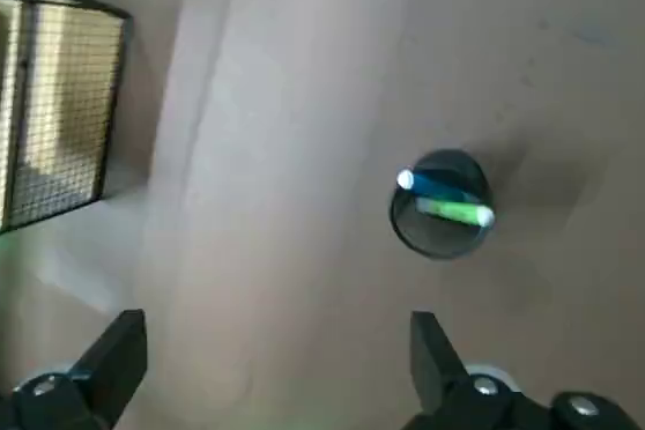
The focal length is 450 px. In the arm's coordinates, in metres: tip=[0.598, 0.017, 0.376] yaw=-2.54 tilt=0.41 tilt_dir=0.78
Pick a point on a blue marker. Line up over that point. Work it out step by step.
Blue marker: at (437, 186)
Spot straight below the gripper: (431, 148)
Error right in the picture ≈ 0.019 m
Error up in the picture ≈ -0.018 m
Picture right, in the arm's axes = (cos(yaw), sin(yaw)) = (cos(-2.54), sin(-2.54)) = (-0.824, -0.566)
Picture up, in the arm's axes = (-sin(yaw), cos(yaw)) = (0.566, -0.824)
Move = error right × picture right + error up × picture up = 0.019 × (-0.824, -0.566) + (-0.018) × (0.566, -0.824) = (-0.026, 0.004) m
Goal = tip + move = (0.598, 0.017) + (-0.026, 0.004) = (0.572, 0.021) m
Distance to move = √((-0.026)² + 0.004²) = 0.026 m
Lined up already (within 0.02 m)? 0.026 ≥ 0.02, so no
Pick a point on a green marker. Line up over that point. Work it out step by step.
Green marker: at (454, 212)
Spot straight below the gripper: (431, 148)
Error right in the picture ≈ 0.035 m
Error up in the picture ≈ -0.042 m
Picture right, in the arm's axes = (cos(yaw), sin(yaw)) = (cos(-2.54), sin(-2.54)) = (-0.824, -0.566)
Picture up, in the arm's axes = (-sin(yaw), cos(yaw)) = (0.566, -0.824)
Move = error right × picture right + error up × picture up = 0.035 × (-0.824, -0.566) + (-0.042) × (0.566, -0.824) = (-0.053, 0.015) m
Goal = tip + move = (0.598, 0.017) + (-0.053, 0.015) = (0.545, 0.032) m
Distance to move = √((-0.053)² + 0.015²) = 0.055 m
Lined up already (within 0.02 m)? 0.055 ≥ 0.02, so no
